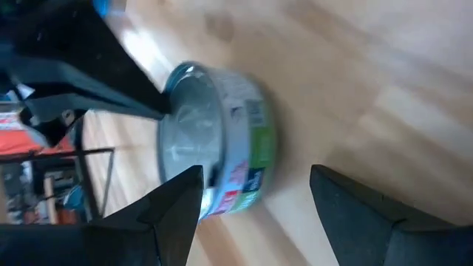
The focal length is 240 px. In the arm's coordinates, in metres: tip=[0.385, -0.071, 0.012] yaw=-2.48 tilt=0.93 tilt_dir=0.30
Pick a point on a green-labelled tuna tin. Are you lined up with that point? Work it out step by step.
Green-labelled tuna tin: pixel (216, 135)
Spot straight below the gripper: (290, 170)
Gap right in the image ≈ -0.015 m
Gap up in the image ≈ 0.018 m
Image right, in the arm's axes = (cos(yaw), sin(yaw)) = (cos(-2.48), sin(-2.48)) = (-0.789, -0.614)
Image up, in the arm's axes = (-sin(yaw), cos(yaw)) = (0.614, -0.789)
Move = gap right * image right + gap up * image up = -0.015 * (-0.789, -0.614) + 0.018 * (0.614, -0.789) = (0.023, -0.005) m
Target = tip + move = (0.385, -0.071) + (0.023, -0.005) = (0.408, -0.076) m
Distance to move = sqrt(0.023^2 + (-0.005)^2) = 0.024 m
Lined up (within 0.02 m)? 0.024 >= 0.02, so no
